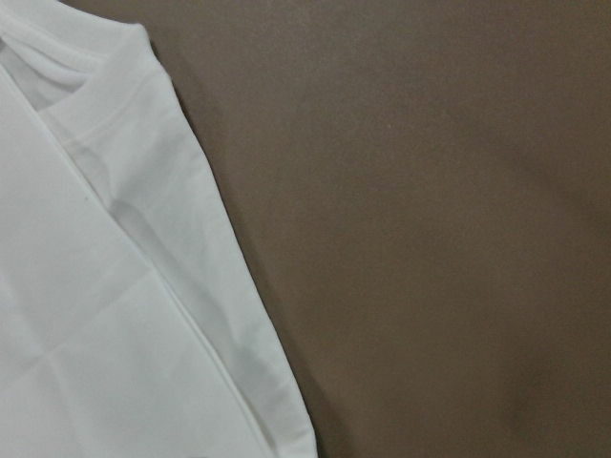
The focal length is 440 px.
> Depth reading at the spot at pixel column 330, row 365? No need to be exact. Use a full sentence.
Measured from the camera, the spot at pixel column 330, row 365 is 167 millimetres away.
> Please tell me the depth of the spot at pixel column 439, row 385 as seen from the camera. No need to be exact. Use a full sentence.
The distance between the camera and the spot at pixel column 439, row 385 comes out to 158 millimetres.
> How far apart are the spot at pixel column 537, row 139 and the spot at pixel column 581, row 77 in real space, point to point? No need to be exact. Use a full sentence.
As the crow flies, the spot at pixel column 537, row 139 to the spot at pixel column 581, row 77 is 28 millimetres.
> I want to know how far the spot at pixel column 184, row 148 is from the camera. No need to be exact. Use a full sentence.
In this image, the depth of the spot at pixel column 184, row 148 is roughly 190 millimetres.
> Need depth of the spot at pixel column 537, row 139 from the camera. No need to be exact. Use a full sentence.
From where the picture was taken, the spot at pixel column 537, row 139 is about 160 millimetres away.
